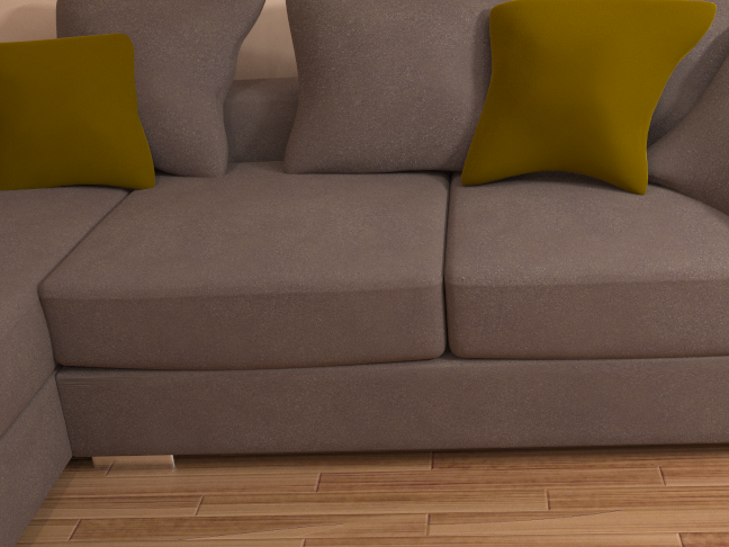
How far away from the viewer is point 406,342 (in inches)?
95.4

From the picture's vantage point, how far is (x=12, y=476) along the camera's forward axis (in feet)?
7.69

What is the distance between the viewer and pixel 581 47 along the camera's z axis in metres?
2.64

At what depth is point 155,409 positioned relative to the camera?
258 centimetres

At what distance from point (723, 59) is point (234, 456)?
68.6 inches

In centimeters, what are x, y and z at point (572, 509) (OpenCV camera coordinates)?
(49, 56, 237)

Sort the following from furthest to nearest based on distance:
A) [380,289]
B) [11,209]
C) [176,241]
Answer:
[11,209] > [176,241] > [380,289]

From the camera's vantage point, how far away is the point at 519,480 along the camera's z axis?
8.16 ft

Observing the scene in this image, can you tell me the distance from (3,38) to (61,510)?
1.96 m

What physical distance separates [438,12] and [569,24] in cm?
42

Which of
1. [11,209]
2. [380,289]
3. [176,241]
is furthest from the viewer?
[11,209]

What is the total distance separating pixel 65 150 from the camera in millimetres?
3052

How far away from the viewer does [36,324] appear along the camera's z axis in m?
2.46

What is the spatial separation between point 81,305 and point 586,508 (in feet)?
4.30

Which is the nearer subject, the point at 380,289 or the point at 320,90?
the point at 380,289

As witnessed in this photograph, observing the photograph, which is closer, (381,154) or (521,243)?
(521,243)

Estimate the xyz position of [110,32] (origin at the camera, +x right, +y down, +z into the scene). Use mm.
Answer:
(-811, -773, 3210)

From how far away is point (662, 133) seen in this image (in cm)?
278

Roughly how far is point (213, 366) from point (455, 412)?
612mm

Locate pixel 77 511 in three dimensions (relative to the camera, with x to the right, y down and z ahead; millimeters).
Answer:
(-715, 592, 2541)

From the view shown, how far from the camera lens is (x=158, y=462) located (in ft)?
8.80

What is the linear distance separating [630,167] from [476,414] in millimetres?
768

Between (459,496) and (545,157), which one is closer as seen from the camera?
(459,496)
